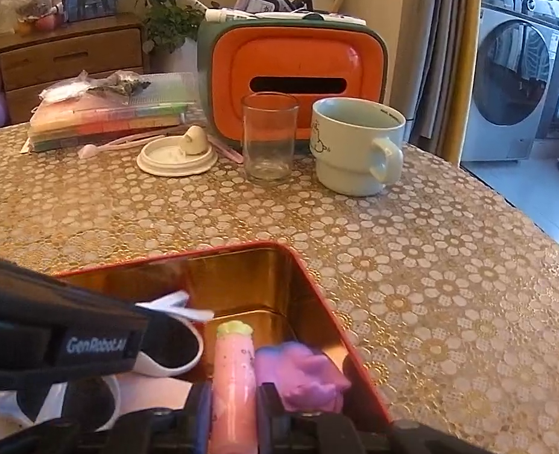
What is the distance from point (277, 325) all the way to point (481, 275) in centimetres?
18.6

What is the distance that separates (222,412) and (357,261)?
0.237 m

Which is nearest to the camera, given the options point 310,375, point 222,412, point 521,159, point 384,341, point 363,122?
point 222,412

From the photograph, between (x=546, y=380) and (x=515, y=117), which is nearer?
(x=546, y=380)

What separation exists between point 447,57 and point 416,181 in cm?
101.4

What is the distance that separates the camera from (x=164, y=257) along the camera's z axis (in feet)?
0.756

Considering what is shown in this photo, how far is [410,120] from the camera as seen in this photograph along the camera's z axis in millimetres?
1413

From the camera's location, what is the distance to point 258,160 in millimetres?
422

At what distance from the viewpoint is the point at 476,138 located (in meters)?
1.750

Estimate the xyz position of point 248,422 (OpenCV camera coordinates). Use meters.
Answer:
(-0.008, 0.055, 0.118)

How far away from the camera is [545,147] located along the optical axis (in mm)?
2060

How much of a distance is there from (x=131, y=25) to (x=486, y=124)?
1441mm

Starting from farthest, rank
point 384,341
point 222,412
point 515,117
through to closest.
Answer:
point 515,117
point 384,341
point 222,412

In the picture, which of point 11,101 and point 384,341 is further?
point 11,101

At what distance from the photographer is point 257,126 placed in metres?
0.404

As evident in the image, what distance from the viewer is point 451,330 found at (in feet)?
0.942

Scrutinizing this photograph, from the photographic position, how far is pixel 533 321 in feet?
0.980

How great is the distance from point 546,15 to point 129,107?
6.323 ft

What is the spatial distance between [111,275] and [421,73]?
4.380ft

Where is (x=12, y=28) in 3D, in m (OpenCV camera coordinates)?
(-1.048, -0.859, 1.472)

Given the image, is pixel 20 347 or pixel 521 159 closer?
pixel 20 347

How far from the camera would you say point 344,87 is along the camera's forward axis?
18.13 inches

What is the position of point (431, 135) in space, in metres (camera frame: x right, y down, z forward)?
(0.507, -0.314, 1.423)
